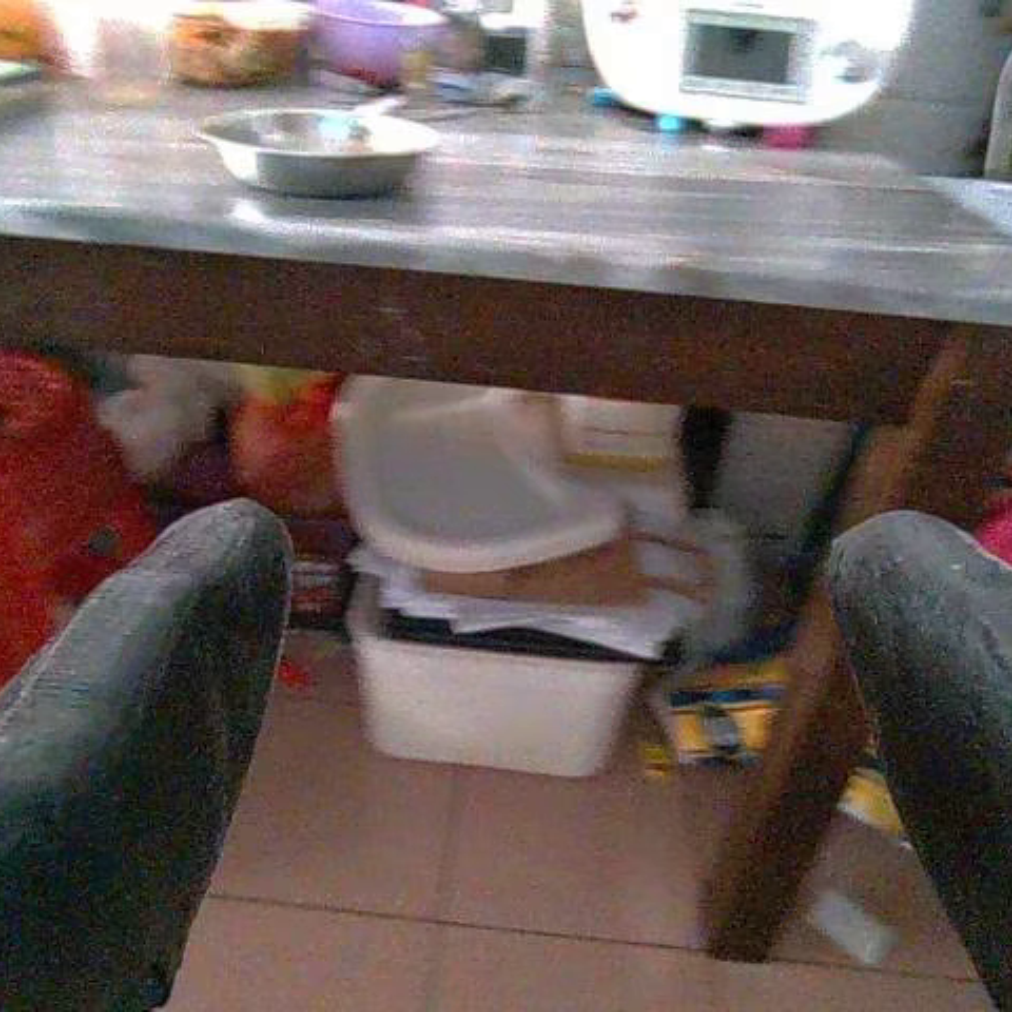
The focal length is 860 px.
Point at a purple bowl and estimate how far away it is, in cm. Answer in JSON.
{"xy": [363, 36], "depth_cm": 82.1}
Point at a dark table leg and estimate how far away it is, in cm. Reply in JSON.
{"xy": [930, 464], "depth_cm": 50.4}
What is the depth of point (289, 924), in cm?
84.9
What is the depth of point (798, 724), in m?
0.649
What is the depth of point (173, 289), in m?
0.471
